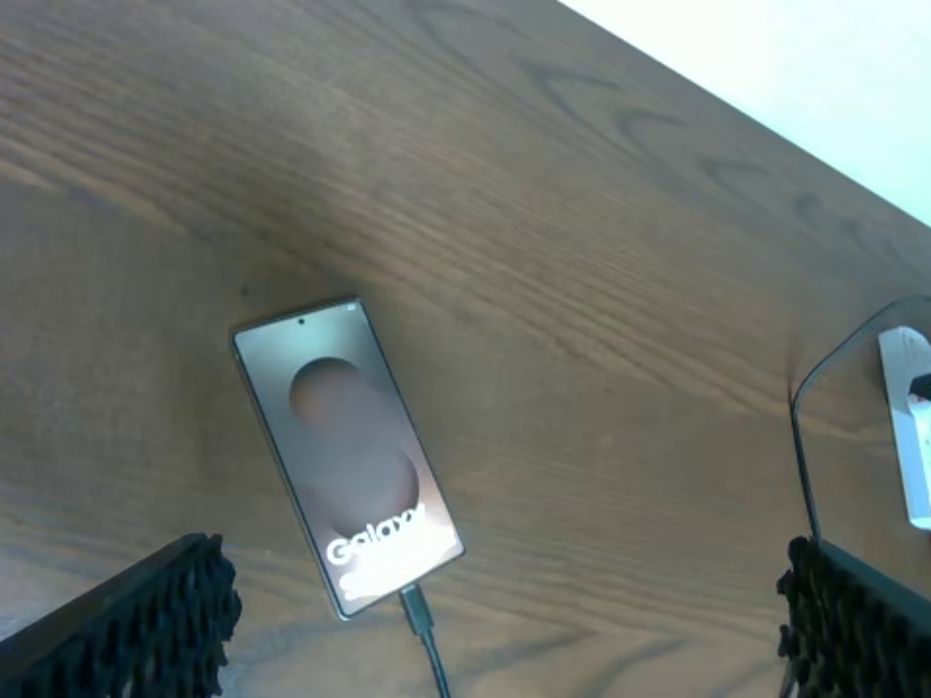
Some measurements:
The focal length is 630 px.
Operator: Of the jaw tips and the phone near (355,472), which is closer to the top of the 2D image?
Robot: The phone near (355,472)
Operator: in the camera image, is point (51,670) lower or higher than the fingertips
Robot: Lower
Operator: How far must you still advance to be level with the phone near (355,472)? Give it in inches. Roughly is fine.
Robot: 8 inches
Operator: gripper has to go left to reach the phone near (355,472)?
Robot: Yes
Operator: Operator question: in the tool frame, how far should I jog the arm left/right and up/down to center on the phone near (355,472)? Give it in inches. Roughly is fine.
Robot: Left 4 inches, down 5 inches
